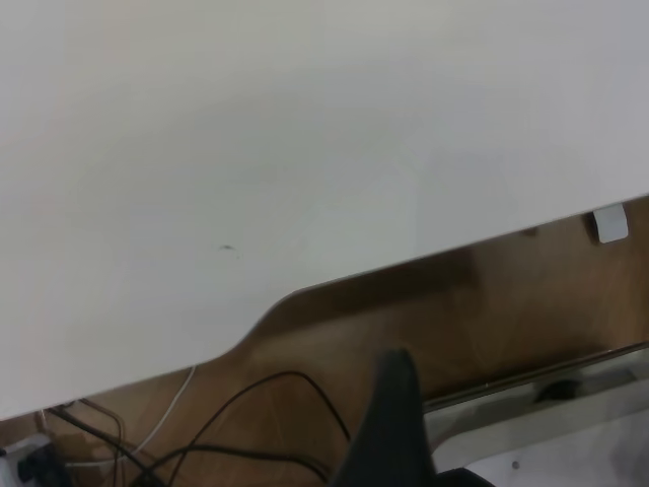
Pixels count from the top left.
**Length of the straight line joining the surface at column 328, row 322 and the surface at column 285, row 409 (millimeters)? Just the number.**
141

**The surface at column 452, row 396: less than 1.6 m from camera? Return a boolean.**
true

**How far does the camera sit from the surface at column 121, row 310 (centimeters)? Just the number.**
34

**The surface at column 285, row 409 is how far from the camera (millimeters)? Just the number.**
908

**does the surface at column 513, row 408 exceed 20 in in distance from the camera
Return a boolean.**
true

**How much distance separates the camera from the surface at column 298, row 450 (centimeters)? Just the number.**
90

